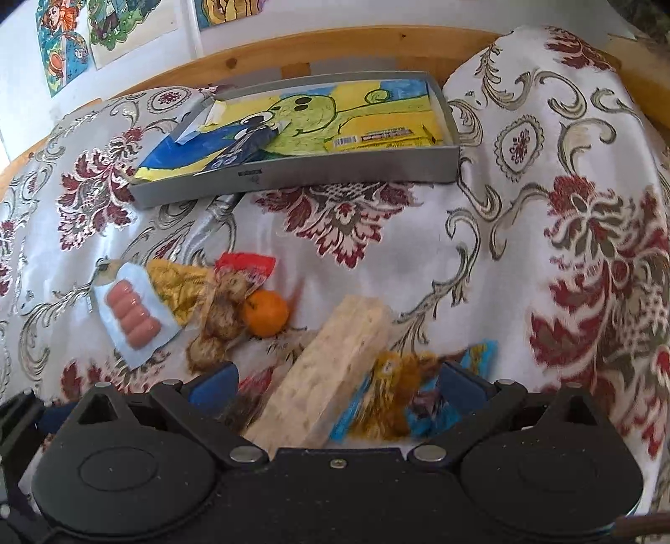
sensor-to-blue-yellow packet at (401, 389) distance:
170 mm
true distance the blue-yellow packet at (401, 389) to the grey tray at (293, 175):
199 mm
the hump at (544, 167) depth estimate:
185 mm
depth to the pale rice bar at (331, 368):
171 mm
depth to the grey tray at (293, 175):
264 mm
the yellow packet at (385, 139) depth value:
278 mm
